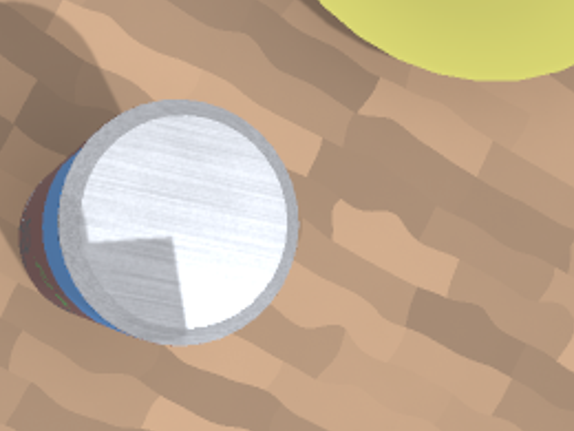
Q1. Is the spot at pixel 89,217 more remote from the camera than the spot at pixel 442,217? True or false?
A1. false

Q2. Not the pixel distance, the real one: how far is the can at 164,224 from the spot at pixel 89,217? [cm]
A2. 1.6 cm

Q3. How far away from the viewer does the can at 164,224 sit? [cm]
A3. 21.9 cm

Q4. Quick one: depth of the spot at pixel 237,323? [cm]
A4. 22.5 cm

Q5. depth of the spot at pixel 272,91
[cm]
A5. 36.9 cm

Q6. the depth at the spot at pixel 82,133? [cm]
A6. 34.8 cm

